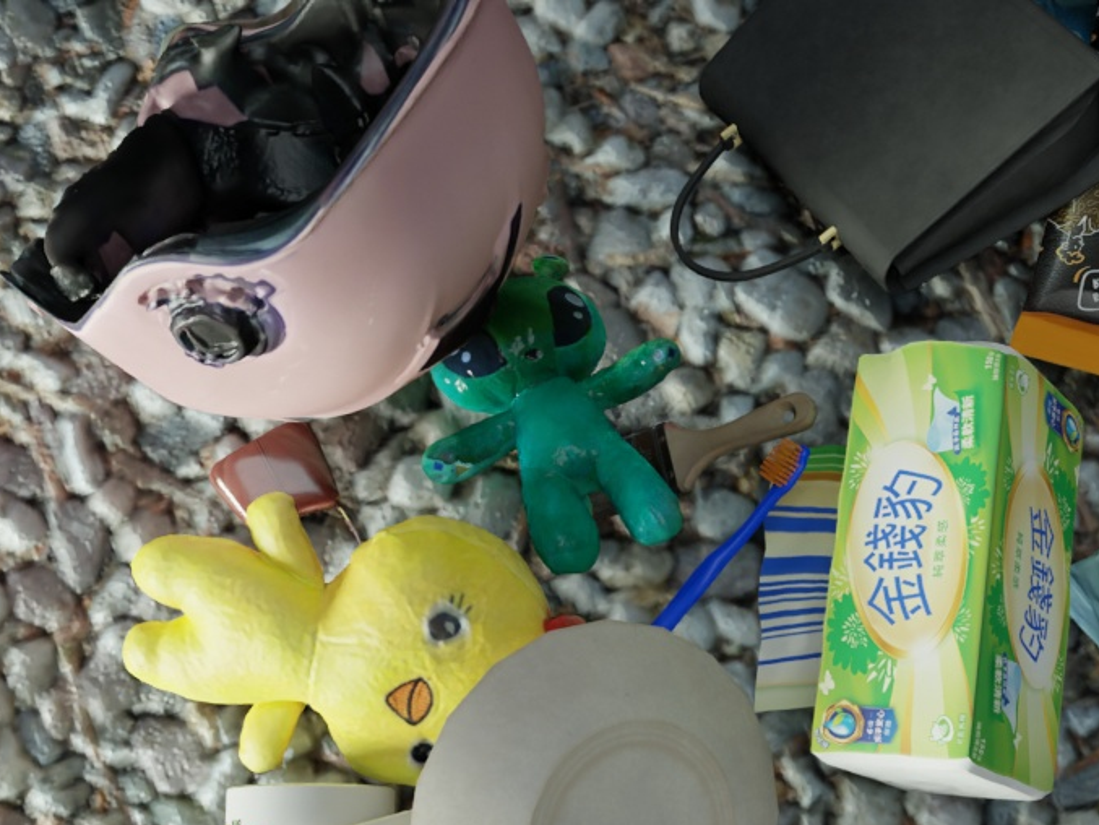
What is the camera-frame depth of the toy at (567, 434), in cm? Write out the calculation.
Edge pixels: (555, 256), (555, 574)
Real size across the line of sight: about 15.1 cm
Size in pixels = 574 - 256 = 318 px
Focal length: about 1490 px
Distance from the camera = focal length * real size / size in pixels = 1490 * 15.1 / 318 = 70.8 cm
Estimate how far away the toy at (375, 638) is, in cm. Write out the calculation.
Edge pixels: (132, 558), (574, 623)
Real size across the line of sight: about 20.2 cm
Size in pixels = sqrt((574 - 132)^2 + (623 - 558)^2) = 447 px
Distance from the camera = focal length * real size / size in pixels = 1490 * 20.2 / 447 = 67.3 cm
